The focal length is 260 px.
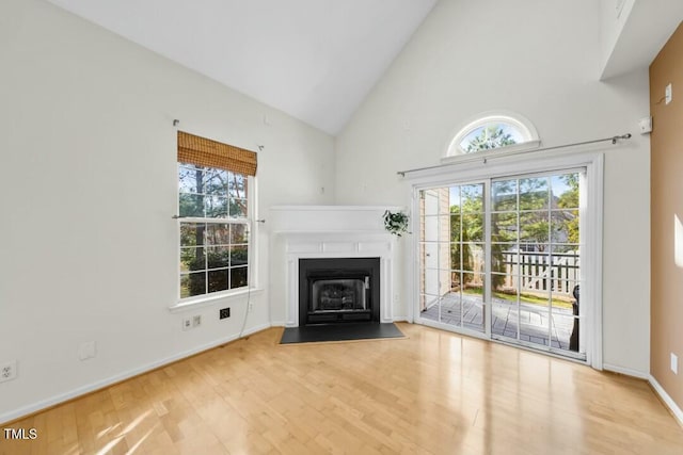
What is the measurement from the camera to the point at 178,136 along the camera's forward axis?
8.56 ft

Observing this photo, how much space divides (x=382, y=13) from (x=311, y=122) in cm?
160

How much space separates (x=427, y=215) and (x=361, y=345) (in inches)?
74.1

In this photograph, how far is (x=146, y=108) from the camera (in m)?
2.39

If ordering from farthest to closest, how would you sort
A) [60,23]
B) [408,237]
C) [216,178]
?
[408,237]
[216,178]
[60,23]

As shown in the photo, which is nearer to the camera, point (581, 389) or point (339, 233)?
point (581, 389)

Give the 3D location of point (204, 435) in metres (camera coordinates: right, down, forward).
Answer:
(-0.87, 1.32, 1.64)

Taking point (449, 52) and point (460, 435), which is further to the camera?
point (449, 52)

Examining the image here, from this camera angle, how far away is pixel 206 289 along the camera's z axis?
291 cm

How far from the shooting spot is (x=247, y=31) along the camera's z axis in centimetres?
263

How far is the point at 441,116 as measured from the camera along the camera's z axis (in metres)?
3.30

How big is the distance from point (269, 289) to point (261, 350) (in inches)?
32.4

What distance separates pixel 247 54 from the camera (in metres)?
2.81

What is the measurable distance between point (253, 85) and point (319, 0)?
1139mm

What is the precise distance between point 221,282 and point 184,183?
3.88 feet

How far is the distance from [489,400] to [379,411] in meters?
0.86

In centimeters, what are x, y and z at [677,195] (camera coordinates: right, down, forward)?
(235, -22, 182)

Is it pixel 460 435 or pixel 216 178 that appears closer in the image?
pixel 460 435

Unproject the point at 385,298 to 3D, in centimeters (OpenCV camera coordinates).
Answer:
(62, 100, 362)

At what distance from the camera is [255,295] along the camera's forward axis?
10.8 feet

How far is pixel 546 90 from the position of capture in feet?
8.59

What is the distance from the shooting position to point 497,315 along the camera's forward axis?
305 cm

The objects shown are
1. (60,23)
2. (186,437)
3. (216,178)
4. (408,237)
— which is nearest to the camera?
(186,437)
